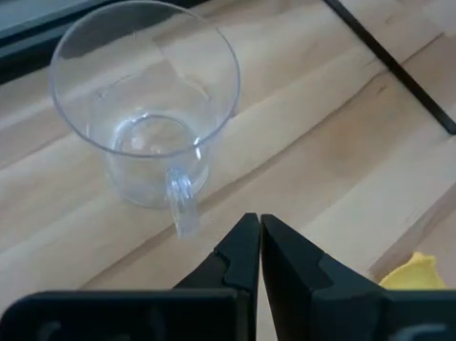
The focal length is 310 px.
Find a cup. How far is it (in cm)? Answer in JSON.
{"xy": [145, 70], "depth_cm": 22.8}
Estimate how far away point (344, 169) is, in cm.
22.4
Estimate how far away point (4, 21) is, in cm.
21.9
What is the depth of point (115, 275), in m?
0.173
